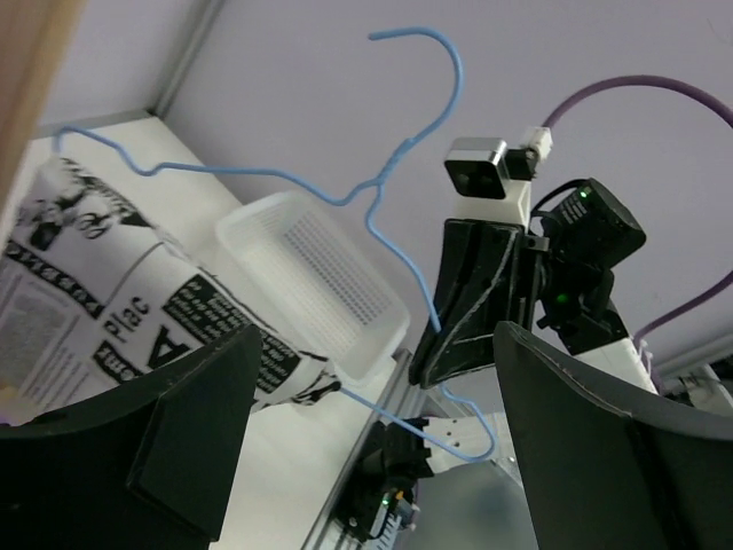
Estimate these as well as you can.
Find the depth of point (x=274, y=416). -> 686 mm
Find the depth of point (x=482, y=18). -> 667 mm
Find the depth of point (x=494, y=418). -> 626 mm
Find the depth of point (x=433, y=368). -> 290 mm
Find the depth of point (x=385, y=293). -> 893 mm
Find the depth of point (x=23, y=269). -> 319 mm
